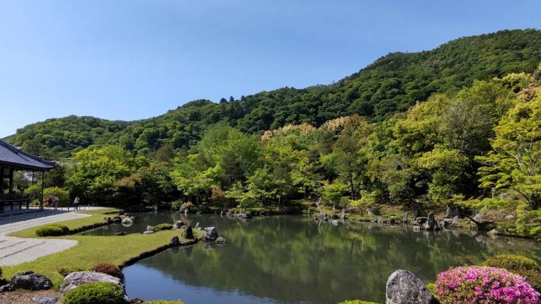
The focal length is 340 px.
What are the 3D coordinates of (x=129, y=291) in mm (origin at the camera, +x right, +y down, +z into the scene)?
(-4689, 4639, 10568)

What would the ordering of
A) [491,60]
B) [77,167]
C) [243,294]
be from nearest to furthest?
[243,294], [77,167], [491,60]

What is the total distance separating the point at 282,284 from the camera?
1247 cm

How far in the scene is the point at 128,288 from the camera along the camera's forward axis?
35.6 ft

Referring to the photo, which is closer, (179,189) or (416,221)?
(416,221)

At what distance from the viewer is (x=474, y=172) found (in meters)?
34.7

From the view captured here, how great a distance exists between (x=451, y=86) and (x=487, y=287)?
6494cm

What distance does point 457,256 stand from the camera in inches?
700

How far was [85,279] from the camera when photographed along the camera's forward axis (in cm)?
788

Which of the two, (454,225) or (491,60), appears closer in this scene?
(454,225)

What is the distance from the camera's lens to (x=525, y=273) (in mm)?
9232

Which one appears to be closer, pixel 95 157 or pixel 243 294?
pixel 243 294

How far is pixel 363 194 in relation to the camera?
36449 millimetres

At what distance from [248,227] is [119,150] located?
28968 millimetres

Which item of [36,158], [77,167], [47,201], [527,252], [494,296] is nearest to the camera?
[494,296]

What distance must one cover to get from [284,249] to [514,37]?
275 feet

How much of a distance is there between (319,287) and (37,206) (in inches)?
1219

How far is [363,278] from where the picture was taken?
44.2 feet

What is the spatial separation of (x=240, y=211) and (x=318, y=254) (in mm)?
20096

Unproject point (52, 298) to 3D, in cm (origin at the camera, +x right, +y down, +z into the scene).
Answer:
(-542, 365, 772)

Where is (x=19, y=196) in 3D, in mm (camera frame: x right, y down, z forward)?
(-20971, 3687, 26165)

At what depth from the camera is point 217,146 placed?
55.9 m

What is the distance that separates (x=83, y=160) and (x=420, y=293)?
42.2 meters
